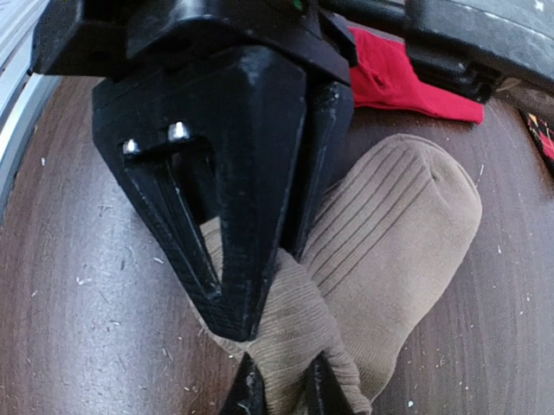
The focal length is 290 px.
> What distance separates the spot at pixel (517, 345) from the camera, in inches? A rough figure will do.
Maybe 5 inches.
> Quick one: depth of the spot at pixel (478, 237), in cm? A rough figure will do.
Roughly 16 centimetres from the viewpoint.
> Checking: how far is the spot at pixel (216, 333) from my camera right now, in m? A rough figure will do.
The camera is 0.09 metres from the spot at pixel (216, 333).
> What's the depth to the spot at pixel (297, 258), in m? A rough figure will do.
Estimated at 0.10 metres.
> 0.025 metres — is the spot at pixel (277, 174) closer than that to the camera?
No.
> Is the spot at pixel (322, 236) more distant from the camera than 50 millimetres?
Yes.
